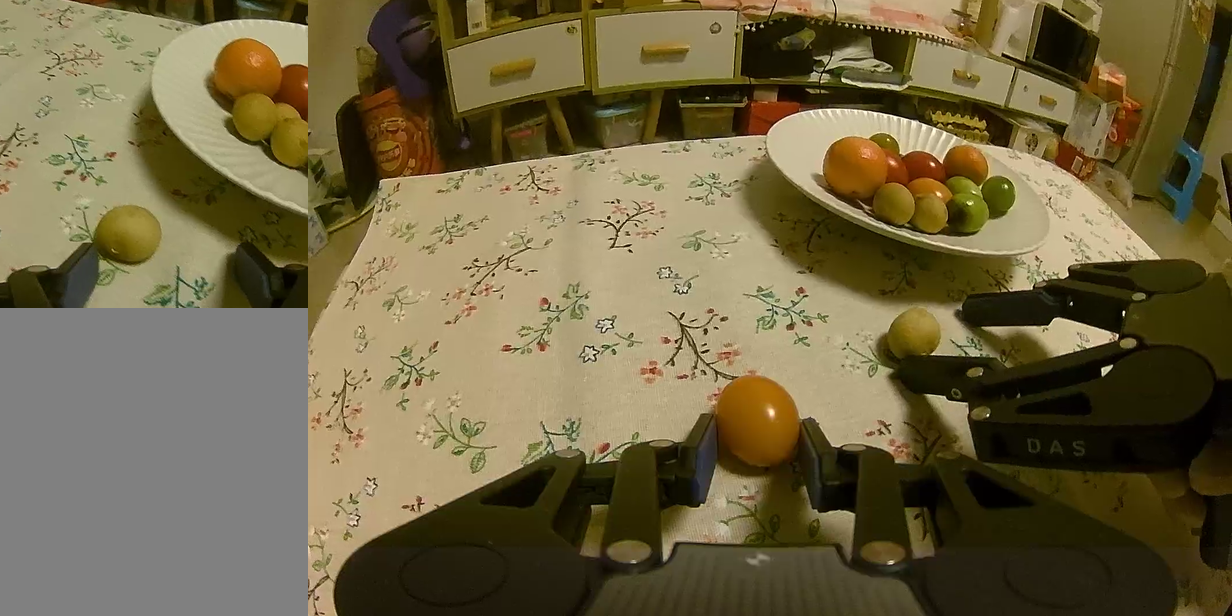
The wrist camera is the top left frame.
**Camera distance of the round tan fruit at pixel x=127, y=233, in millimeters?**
151mm.

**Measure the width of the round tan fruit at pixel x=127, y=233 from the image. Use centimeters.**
2.8cm.

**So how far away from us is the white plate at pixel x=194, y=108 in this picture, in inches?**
7.8in.

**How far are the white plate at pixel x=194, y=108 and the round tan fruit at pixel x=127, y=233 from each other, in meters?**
0.082m.

